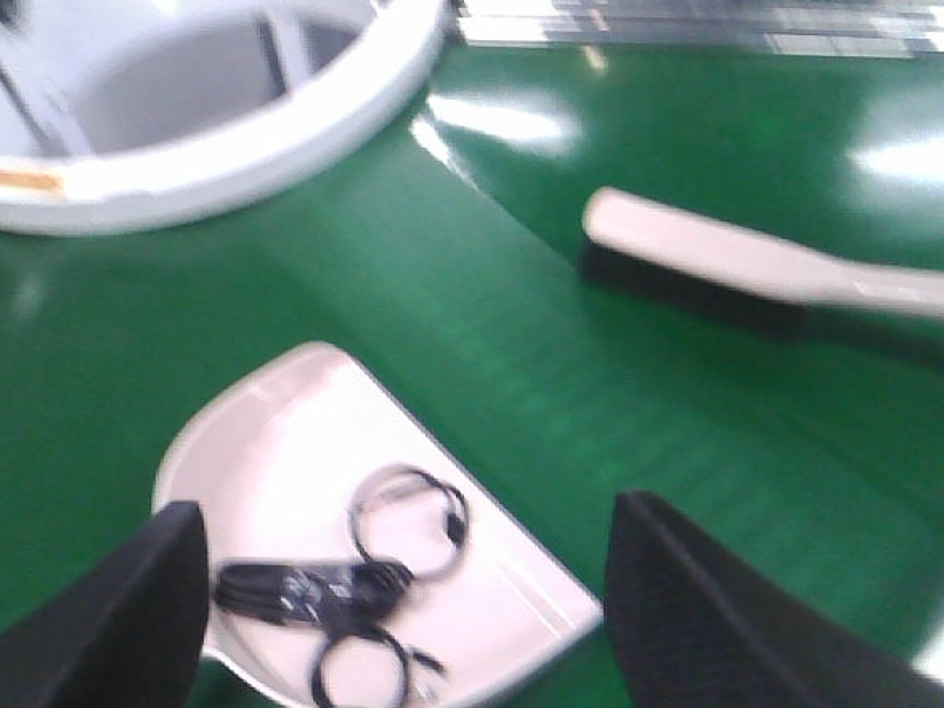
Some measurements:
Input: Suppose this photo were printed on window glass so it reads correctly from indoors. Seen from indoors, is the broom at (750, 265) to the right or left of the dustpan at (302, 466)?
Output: right
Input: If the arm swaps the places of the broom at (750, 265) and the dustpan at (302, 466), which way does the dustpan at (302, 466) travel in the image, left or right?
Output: right
